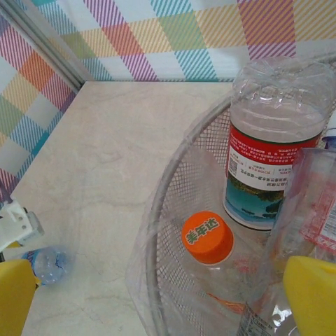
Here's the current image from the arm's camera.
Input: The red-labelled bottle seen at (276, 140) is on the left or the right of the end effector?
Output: right
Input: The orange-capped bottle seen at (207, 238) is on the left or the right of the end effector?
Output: right
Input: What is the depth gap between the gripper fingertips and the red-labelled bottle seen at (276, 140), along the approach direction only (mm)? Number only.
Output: 96
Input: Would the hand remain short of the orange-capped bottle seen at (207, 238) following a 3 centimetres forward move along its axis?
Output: Yes
